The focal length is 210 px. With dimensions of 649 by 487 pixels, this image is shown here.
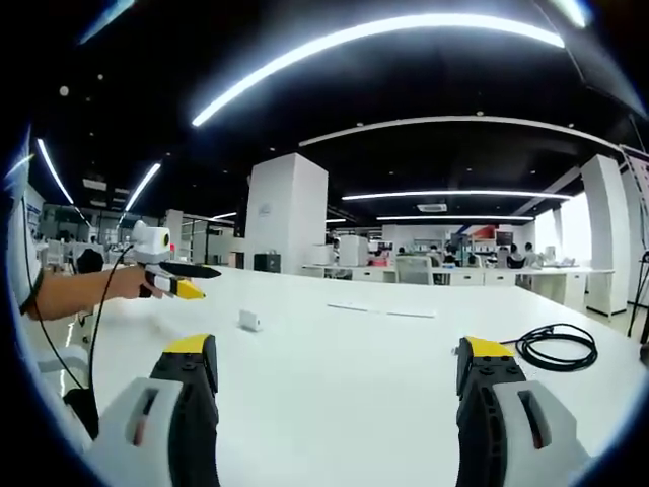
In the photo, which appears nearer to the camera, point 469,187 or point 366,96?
point 366,96

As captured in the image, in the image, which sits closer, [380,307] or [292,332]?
[292,332]

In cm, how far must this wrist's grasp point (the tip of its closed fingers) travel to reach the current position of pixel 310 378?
13.9

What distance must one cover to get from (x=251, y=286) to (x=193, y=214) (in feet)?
19.204

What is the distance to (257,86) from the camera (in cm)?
192.6

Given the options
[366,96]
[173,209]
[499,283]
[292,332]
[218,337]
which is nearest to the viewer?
[218,337]

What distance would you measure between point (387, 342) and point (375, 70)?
8.323 feet

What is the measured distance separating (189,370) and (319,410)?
0.473 ft

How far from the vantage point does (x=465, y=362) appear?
0.260ft

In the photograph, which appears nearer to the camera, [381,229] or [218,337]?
[218,337]

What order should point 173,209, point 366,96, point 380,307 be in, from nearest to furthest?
point 380,307, point 366,96, point 173,209

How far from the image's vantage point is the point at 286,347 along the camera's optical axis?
0.994 ft

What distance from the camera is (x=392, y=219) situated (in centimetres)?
569.1

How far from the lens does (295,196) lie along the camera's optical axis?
336.1cm

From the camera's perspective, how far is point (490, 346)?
0.080 metres

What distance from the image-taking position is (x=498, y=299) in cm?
58.2

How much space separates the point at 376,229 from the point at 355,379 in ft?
17.691

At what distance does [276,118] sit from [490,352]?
3308 mm

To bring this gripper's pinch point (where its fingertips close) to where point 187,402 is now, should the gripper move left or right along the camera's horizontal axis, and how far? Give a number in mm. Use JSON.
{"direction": "left", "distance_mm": 64}

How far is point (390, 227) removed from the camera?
578.7cm

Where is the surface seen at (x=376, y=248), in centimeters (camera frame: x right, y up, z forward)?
(104.1, -0.9, 547.0)

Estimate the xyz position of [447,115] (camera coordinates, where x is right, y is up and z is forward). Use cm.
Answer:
(152.1, 181.2, 222.5)

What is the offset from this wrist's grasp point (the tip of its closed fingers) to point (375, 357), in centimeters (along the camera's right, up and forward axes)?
(4.5, -10.3, 14.9)

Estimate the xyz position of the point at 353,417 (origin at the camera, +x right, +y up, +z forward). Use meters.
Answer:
(0.015, -0.152, 0.148)

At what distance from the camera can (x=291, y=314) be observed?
1.628ft

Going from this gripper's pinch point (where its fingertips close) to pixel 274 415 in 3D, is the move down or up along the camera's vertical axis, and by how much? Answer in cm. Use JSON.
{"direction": "down", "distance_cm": 9.5}

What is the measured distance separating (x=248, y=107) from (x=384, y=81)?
1795 mm
